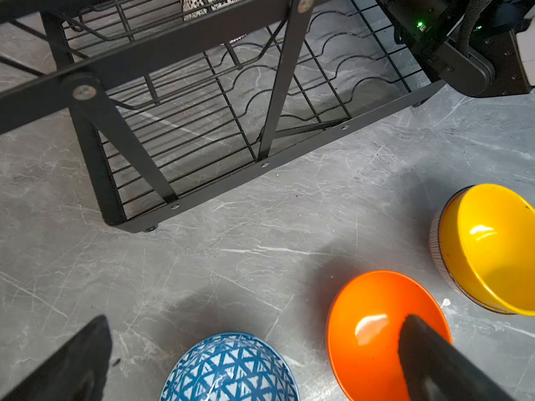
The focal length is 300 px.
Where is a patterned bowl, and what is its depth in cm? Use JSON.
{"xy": [230, 387], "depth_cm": 28.4}
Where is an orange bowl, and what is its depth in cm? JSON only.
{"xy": [375, 302], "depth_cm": 29.5}
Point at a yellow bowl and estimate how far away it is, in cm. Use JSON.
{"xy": [493, 244], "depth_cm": 31.5}
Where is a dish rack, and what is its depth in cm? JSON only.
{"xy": [204, 93], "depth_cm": 38.0}
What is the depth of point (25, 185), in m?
0.334
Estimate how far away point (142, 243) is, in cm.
32.4
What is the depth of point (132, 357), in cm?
29.3
